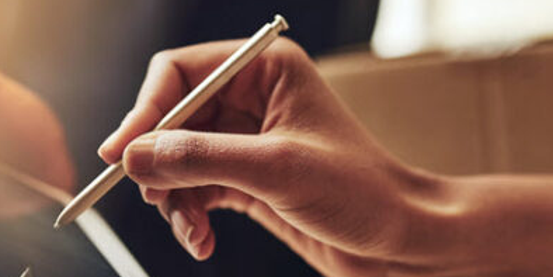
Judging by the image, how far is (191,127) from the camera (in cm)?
39

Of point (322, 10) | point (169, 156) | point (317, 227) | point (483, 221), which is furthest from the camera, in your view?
point (322, 10)

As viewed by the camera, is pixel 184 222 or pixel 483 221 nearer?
pixel 184 222

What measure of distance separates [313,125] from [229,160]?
0.07m

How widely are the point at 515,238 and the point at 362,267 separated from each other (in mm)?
106

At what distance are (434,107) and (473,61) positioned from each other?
48 millimetres

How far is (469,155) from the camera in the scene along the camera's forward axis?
1.74ft

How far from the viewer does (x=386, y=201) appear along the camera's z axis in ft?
1.25

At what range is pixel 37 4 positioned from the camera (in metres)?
0.57

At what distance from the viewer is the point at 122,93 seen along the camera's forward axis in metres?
0.48

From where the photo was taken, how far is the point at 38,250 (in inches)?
12.4

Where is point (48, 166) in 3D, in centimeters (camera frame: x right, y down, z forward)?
(-16, 2, 48)

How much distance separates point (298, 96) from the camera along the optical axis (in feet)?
1.20

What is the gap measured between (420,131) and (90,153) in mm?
254

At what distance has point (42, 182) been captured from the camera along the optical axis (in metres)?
0.44

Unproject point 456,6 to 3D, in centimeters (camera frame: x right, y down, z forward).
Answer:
(33, -24, 120)

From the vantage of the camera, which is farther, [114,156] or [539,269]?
[539,269]

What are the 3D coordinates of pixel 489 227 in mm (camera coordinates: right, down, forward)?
(142, 59, 432)

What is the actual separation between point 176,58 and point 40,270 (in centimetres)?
14

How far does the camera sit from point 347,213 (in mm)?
359

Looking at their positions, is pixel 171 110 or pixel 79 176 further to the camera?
pixel 79 176

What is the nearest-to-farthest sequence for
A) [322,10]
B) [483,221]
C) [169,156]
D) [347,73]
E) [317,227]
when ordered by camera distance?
[169,156] < [317,227] < [483,221] < [347,73] < [322,10]

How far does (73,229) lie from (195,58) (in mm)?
114
